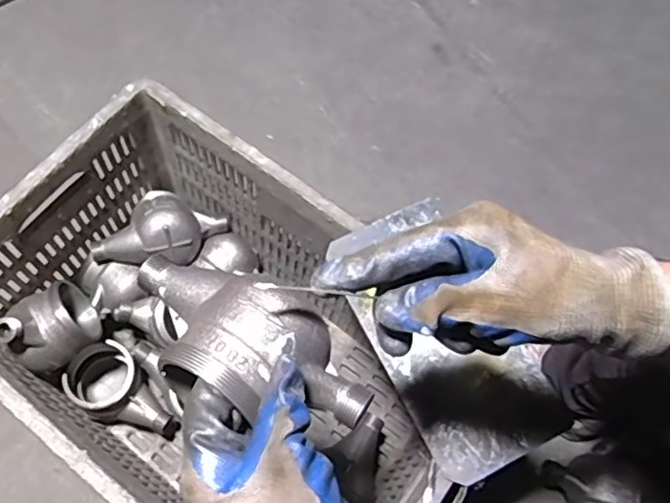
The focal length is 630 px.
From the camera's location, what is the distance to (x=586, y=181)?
0.94 m

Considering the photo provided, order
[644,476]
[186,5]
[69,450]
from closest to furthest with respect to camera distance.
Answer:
[69,450] → [644,476] → [186,5]

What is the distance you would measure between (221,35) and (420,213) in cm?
58.2

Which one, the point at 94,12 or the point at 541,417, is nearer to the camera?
the point at 541,417

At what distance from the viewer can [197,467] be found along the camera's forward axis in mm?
299

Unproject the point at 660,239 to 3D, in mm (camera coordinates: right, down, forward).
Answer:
(456, -17, 913)

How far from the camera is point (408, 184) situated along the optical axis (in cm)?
92.6

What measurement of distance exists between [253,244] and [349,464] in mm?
287

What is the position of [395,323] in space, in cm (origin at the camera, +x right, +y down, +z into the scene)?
(3.1, 3.8, 32.9)

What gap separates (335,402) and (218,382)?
0.234 feet

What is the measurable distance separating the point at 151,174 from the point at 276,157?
225 mm

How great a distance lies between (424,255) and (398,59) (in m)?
0.75

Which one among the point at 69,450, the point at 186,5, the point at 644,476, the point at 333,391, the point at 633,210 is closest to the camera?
the point at 333,391

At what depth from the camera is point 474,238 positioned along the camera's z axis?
31.7 cm

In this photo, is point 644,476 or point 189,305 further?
point 644,476

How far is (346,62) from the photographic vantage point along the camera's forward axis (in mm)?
1002

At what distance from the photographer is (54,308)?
25.22 inches

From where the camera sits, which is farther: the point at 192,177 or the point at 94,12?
the point at 94,12

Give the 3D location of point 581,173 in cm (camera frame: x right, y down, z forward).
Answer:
(36.1, -11.4, 94.6)

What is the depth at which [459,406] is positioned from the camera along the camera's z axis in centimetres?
53.4

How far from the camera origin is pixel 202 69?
38.57 inches

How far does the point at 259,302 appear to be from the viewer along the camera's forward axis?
348mm

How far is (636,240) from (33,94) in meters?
0.91
